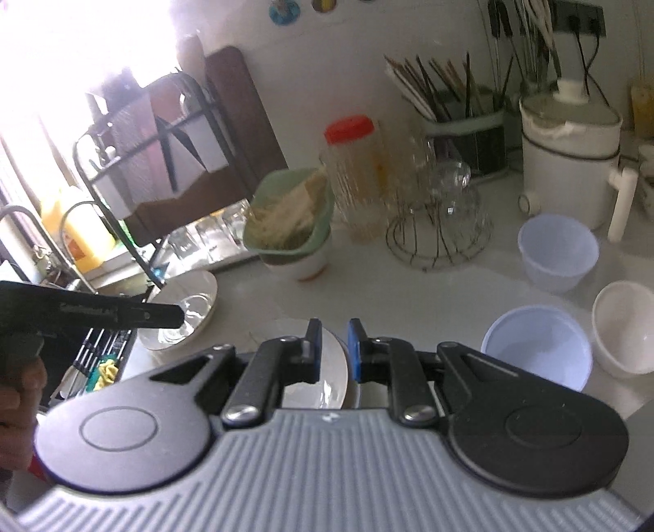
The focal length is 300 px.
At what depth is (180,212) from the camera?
1.745 feet

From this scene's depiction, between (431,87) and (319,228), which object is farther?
(431,87)

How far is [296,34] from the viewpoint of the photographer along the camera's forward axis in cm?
44.5

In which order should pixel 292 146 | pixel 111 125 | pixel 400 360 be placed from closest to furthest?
1. pixel 400 360
2. pixel 111 125
3. pixel 292 146

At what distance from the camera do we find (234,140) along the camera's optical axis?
1.513 feet

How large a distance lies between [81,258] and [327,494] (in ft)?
3.316

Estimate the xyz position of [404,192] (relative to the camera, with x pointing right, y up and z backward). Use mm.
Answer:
(114, 85, -446)

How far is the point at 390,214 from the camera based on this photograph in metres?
0.505

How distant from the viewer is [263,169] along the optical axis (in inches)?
20.63

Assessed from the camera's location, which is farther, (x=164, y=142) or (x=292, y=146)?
(x=292, y=146)

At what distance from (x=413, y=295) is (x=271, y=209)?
0.774ft

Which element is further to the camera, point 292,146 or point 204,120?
point 292,146

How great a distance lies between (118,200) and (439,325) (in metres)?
0.565

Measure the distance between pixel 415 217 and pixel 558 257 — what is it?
25.1cm

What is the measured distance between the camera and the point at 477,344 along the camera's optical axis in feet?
0.976

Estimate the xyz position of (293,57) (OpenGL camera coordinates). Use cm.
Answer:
(-6.6, 35.1, -47.2)

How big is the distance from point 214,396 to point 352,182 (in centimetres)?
44.8

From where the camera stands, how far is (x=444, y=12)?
40.9 cm

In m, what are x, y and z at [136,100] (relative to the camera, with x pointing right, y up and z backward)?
(-0.299, 0.229, -0.353)

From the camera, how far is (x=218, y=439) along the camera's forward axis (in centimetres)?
4.6

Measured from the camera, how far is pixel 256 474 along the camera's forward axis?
37 mm

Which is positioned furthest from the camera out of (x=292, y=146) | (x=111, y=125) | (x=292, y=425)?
(x=292, y=146)

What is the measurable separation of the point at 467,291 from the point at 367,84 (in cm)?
40.5
